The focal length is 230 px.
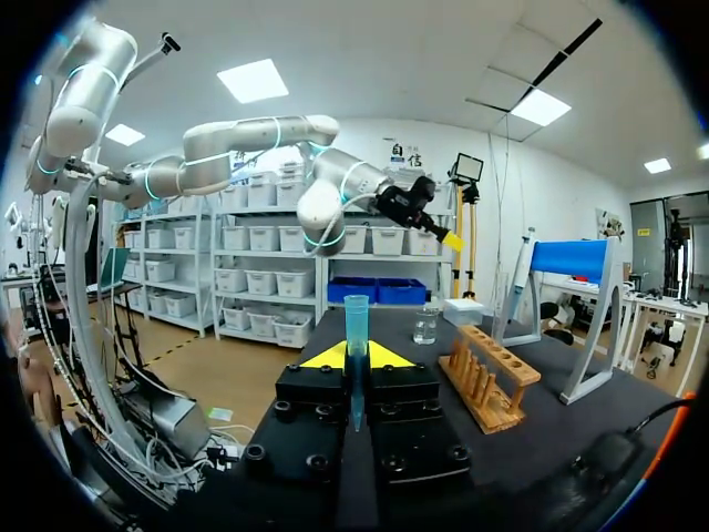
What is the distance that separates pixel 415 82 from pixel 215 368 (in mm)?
3164

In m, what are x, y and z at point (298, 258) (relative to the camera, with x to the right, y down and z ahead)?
(-0.672, 0.000, 2.541)

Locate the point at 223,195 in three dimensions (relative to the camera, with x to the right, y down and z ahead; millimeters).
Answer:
(-1408, -654, 2070)

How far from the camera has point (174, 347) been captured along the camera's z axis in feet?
5.436

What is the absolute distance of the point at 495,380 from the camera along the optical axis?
1.109ft

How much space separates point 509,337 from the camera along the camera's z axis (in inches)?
21.32

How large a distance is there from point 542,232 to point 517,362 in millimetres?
3212

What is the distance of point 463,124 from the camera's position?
7.881 feet

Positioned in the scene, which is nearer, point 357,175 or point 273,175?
point 357,175

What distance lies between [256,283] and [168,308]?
1.448m

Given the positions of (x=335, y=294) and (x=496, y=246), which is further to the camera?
(x=496, y=246)

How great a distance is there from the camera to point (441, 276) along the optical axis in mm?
2407

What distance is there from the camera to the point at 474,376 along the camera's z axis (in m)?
0.339

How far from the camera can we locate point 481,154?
8.120 feet

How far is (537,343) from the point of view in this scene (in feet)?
1.524

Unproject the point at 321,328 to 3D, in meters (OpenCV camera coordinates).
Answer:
(-0.113, 0.212, 0.683)

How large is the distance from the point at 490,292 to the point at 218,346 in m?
3.074

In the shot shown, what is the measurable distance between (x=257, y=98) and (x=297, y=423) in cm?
279.6

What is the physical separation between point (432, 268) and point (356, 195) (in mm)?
2225

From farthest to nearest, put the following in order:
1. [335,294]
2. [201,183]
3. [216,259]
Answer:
1. [216,259]
2. [335,294]
3. [201,183]

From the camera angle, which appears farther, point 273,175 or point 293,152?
point 293,152

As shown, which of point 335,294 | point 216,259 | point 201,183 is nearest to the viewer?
point 201,183

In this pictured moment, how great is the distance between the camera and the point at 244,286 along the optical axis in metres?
2.179
